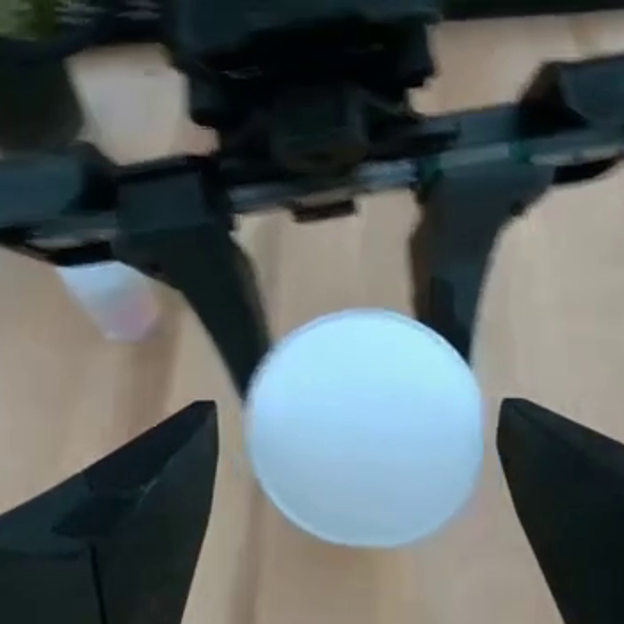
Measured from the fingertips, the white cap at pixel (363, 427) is 2 millimetres away.
